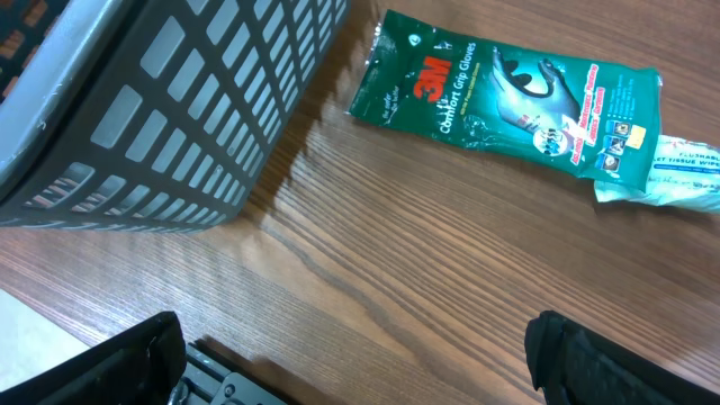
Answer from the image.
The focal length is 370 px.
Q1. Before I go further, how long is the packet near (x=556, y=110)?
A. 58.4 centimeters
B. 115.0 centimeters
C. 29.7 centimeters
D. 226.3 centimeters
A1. C.

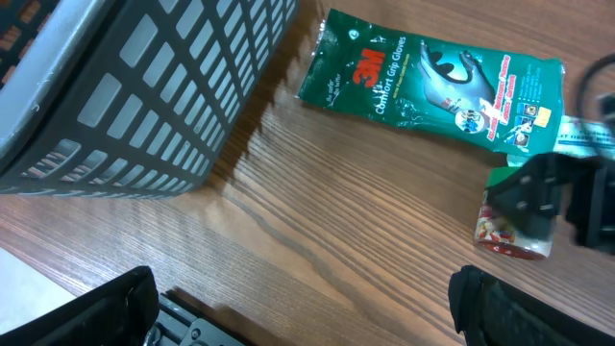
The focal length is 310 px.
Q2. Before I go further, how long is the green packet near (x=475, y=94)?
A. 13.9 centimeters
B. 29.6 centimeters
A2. B.

